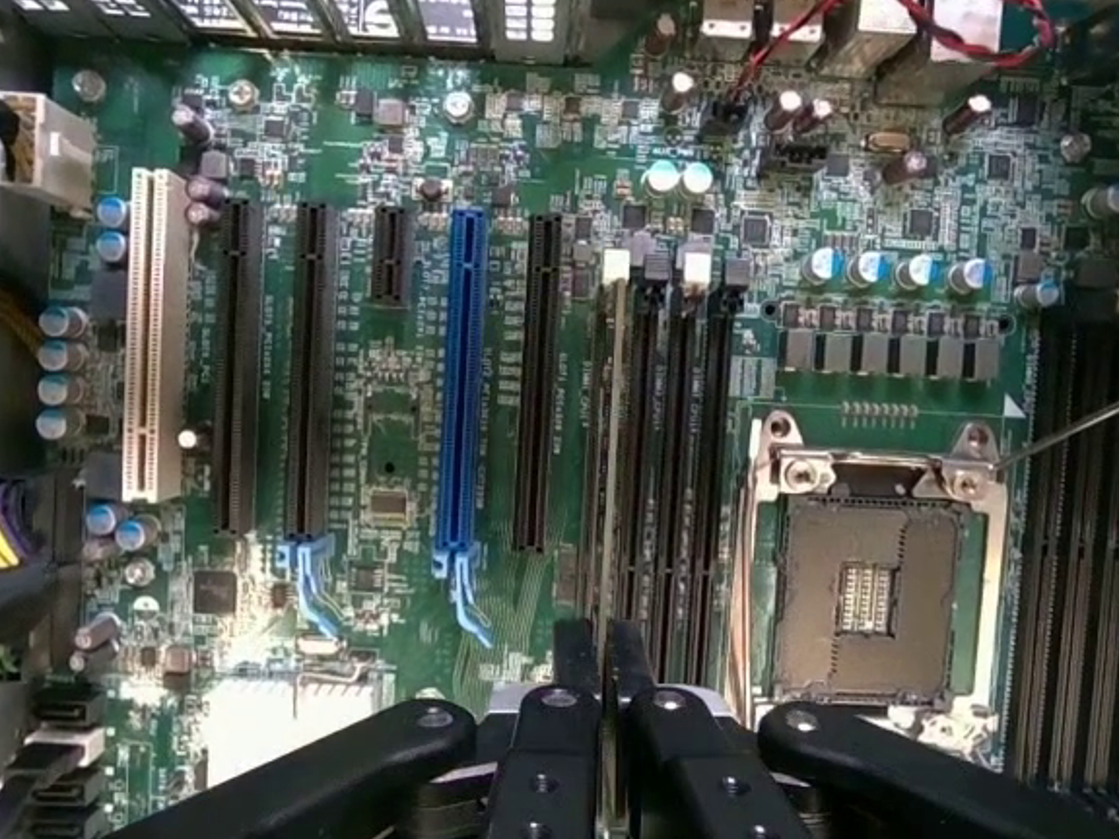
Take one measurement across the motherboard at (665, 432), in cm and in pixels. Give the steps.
Physical span ≈ 26.7 cm
Edge pixels: (47, 435), (1028, 431)
Span in the image = sqrt((1028 - 47)^2 + (435 - 431)^2) = 981 px
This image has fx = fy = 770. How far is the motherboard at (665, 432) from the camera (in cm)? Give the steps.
Distance = focal length * physical span / span in the image = 770 * 26.7 / 981 = 21.0 cm
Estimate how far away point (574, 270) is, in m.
0.208
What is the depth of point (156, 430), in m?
0.193
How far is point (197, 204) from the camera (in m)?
0.194
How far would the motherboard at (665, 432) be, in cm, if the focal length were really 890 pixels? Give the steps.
Distance = focal length * physical span / span in the image = 890 * 26.7 / 981 = 24.2 cm
